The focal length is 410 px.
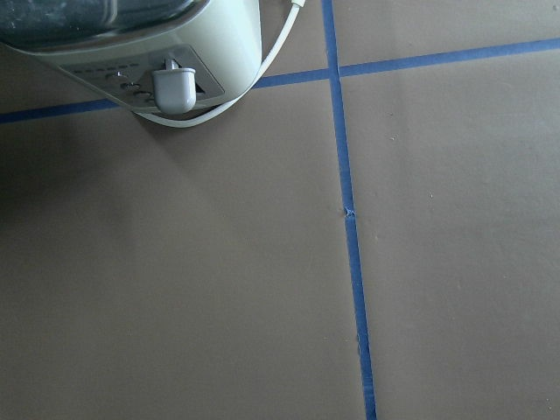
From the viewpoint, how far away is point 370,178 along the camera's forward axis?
15.11 inches

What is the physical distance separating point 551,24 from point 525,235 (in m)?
0.20

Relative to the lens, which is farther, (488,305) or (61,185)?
(61,185)

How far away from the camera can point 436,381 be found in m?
0.38

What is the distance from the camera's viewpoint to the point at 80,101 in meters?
0.41

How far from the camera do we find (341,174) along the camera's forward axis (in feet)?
1.27

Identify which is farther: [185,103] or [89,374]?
[89,374]

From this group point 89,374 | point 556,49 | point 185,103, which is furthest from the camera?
point 89,374

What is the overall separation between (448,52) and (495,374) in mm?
300

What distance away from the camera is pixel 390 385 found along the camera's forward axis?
15.02 inches

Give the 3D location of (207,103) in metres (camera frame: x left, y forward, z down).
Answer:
(0.065, 0.365, -0.097)

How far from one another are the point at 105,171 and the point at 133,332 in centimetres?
16.2

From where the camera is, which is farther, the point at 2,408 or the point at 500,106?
the point at 2,408

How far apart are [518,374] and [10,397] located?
0.50m

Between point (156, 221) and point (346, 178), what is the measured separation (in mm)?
191

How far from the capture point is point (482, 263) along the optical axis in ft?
1.23

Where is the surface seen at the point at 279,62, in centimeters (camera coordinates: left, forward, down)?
(0.1, 39.1, -14.4)

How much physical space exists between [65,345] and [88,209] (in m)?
0.14

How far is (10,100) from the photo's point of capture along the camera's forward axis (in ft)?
1.36

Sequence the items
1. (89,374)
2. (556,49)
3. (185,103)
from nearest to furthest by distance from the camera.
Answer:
(185,103)
(556,49)
(89,374)

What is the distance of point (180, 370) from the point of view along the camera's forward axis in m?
0.40

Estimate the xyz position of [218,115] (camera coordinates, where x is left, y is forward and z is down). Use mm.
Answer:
(60, 396, -94)

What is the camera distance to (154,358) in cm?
40.1
